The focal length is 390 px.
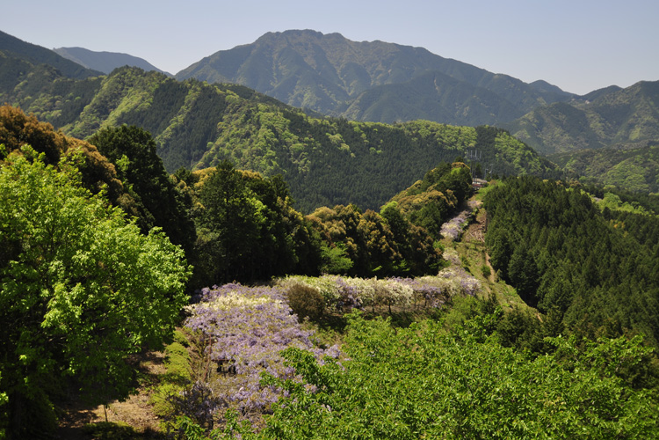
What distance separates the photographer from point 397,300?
170 feet

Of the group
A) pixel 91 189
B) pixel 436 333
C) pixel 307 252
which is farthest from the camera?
pixel 307 252

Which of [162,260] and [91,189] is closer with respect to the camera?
[162,260]

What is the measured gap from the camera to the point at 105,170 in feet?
112

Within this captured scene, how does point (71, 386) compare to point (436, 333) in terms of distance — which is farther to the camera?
point (436, 333)

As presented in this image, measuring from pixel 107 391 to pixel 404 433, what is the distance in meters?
13.3

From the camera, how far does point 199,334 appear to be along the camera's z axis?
31.3m

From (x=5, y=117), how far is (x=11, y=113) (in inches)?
33.4

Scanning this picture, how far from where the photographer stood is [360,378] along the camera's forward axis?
17.1 metres

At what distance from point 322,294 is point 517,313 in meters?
26.5

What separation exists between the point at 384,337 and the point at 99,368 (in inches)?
597

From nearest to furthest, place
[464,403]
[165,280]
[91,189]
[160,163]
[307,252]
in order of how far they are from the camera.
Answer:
[464,403] → [165,280] → [91,189] → [160,163] → [307,252]

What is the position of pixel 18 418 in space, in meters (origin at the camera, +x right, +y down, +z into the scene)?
(-12.92, 8.22, 16.11)

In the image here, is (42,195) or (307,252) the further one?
(307,252)

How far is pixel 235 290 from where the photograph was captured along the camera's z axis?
36.3m

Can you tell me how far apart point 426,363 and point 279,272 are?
33.7 m

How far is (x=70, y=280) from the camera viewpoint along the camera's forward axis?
17719mm

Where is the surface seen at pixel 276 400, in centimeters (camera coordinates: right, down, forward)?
(-302, 1025, 2205)

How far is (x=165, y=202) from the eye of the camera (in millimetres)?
41812

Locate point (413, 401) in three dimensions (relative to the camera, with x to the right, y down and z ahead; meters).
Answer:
(3.39, 7.33, 15.70)

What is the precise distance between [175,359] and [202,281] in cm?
1369

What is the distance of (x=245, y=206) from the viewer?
45.4m

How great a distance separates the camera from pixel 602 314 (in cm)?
7662
